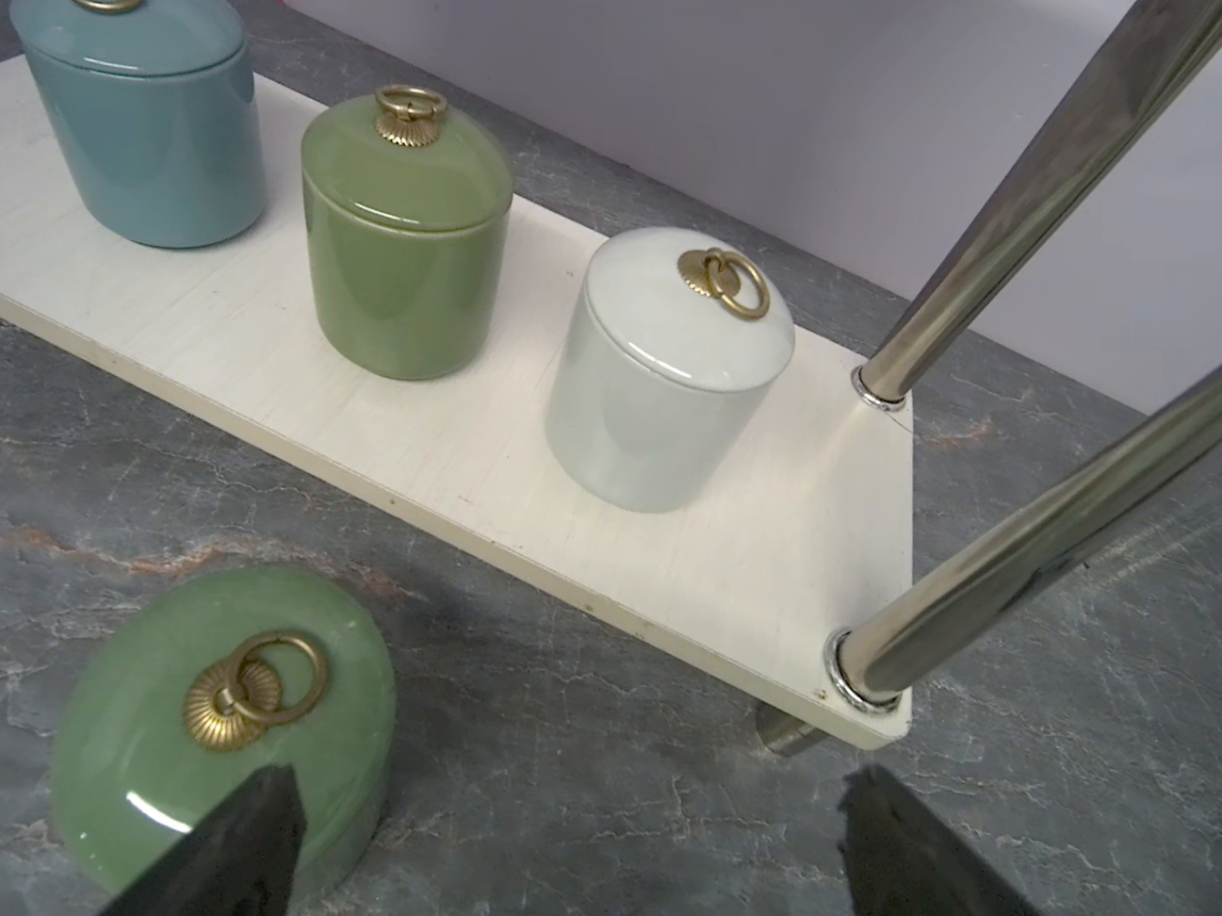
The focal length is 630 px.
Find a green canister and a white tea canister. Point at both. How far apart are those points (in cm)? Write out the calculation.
Green canister: pixel (404, 171), depth ≈ 21.4 cm
White tea canister: pixel (681, 339), depth ≈ 19.9 cm
Gap across the image ≈ 10.6 cm
Depth gap = 21.4 - 19.9 = 1.5 cm
Total distance = √(gap across the image² + depth gap²) = √(10.6² + 1.5²) = 10.7 cm
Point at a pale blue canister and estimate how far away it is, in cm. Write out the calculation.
Position in the image: (128, 33)
Opposite edges: (56, 135), (248, 61)
Size in pixels = √((248 - 56)² + (135 - 61)²) = 206 px
Actual size ≈ 7.6 cm
Distance = focal length × actual size / size in pixels = 630 × 7.6 / 206 = 23.2 cm
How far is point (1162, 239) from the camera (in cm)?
45.0
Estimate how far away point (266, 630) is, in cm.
17.1
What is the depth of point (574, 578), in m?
0.236
